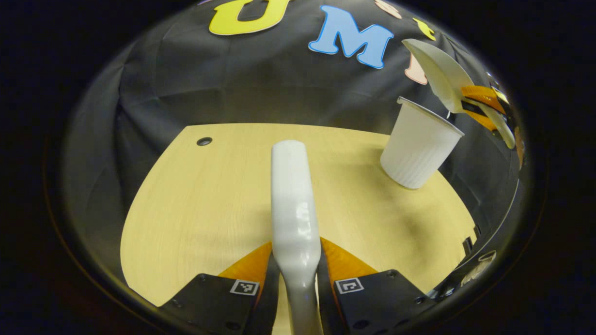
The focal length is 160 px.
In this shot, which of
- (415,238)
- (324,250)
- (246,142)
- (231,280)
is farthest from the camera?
(246,142)

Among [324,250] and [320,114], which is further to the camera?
[320,114]

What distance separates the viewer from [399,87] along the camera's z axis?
16.90 inches

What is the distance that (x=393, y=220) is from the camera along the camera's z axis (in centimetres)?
24.8

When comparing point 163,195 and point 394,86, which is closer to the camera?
point 163,195

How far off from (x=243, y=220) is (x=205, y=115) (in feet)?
1.381

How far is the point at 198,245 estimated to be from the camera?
0.161 meters

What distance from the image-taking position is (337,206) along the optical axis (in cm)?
26.4

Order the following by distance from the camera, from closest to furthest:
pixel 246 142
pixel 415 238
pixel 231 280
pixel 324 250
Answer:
1. pixel 231 280
2. pixel 324 250
3. pixel 415 238
4. pixel 246 142

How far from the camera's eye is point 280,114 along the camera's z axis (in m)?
0.474

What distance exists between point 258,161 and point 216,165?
94mm

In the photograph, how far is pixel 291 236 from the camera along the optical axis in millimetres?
99

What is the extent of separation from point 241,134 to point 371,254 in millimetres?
448

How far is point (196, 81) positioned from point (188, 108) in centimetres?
10.9

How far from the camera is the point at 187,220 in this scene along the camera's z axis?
0.620 ft

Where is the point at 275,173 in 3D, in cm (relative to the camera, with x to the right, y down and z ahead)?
(-1.9, 0.6, 13.3)

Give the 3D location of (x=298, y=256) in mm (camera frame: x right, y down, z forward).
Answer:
(0, 70, 90)

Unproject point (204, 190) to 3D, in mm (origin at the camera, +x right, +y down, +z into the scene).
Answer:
(-169, 48, 243)

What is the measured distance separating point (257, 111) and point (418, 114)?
1.483ft

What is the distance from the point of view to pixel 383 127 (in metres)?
0.559

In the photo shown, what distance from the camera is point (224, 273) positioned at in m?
0.070

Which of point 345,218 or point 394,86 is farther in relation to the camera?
point 394,86

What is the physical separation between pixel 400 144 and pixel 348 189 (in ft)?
0.608
